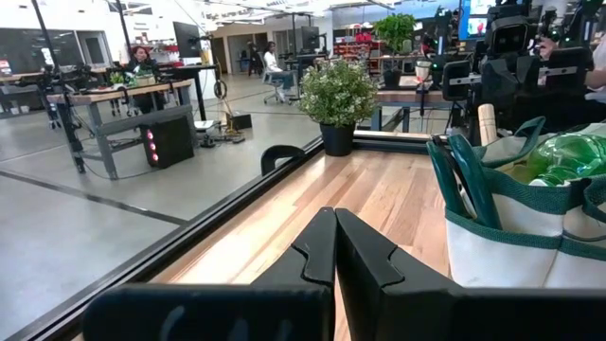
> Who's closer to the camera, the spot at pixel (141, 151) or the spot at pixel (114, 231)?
spot at pixel (114, 231)
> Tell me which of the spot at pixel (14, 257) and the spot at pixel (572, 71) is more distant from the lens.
spot at pixel (14, 257)
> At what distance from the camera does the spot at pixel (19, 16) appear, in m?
3.13
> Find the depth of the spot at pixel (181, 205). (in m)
2.29
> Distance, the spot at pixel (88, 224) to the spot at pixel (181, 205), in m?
0.63
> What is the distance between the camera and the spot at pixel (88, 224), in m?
2.14
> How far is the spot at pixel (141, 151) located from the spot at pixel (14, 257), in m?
1.79
